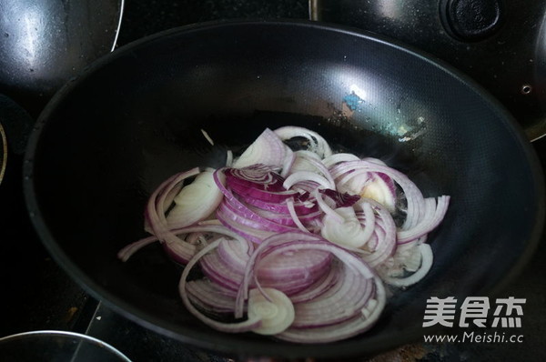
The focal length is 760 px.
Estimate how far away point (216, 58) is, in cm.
62.9
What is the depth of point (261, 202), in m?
0.56
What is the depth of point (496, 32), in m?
0.64
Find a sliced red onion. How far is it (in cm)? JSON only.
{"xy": [290, 241], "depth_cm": 53.3}
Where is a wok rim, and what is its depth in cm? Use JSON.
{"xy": [267, 343], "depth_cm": 44.7}
